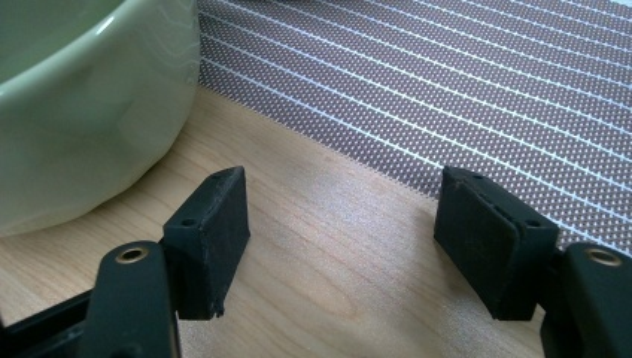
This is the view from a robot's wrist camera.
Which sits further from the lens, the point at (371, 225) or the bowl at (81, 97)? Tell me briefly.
The point at (371, 225).
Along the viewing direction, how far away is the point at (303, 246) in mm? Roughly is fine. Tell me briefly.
105 millimetres from the camera.
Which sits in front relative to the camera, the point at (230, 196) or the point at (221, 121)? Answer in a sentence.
The point at (230, 196) is the nearer one.
